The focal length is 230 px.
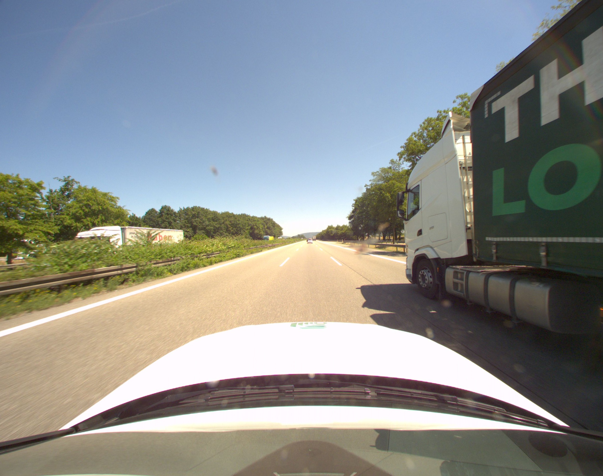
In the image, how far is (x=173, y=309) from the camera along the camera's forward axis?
16.8ft

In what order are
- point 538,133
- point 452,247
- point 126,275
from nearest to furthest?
point 538,133 → point 452,247 → point 126,275

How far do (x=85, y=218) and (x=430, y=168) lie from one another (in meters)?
40.6

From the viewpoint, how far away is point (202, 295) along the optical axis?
631 centimetres

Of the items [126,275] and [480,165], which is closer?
[480,165]

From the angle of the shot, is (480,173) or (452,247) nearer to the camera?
(480,173)

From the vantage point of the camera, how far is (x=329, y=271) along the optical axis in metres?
10.5

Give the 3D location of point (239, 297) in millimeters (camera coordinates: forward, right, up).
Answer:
(5949, -1748, -1592)

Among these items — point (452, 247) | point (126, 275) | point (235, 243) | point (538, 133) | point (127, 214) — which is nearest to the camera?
point (538, 133)

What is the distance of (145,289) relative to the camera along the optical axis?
7214mm

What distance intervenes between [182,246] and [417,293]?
11.7 m

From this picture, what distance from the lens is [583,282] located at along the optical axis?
2653 mm

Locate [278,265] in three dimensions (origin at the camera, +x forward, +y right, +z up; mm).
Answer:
(13200, -1574, -1676)

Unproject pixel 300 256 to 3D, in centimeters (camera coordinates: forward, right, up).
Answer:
(2009, -45, -173)

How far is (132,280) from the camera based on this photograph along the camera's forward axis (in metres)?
8.48

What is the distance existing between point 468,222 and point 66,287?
1041cm

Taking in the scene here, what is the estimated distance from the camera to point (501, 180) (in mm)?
3662

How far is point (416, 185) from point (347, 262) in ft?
30.7

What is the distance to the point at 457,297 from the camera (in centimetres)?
453

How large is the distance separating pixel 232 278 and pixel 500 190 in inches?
330

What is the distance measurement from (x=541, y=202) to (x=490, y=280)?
144cm

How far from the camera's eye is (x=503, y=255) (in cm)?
335

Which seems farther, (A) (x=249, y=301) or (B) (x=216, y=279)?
(B) (x=216, y=279)
